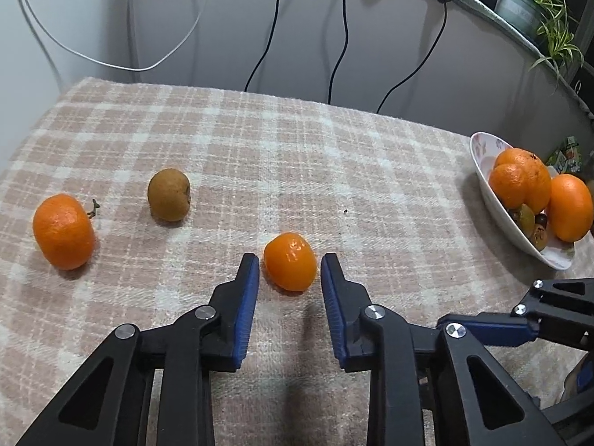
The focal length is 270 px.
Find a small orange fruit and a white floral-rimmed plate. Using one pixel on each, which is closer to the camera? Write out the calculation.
Small orange fruit: pixel (289, 257), depth ≈ 12.1 cm
White floral-rimmed plate: pixel (484, 146), depth ≈ 23.7 cm
Comparison: 12.1 < 23.7
Closer to the camera: small orange fruit
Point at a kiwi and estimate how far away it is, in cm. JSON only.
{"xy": [169, 188], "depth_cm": 12.6}
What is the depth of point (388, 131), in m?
0.248
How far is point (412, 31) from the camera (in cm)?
35.1
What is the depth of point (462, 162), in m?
0.250
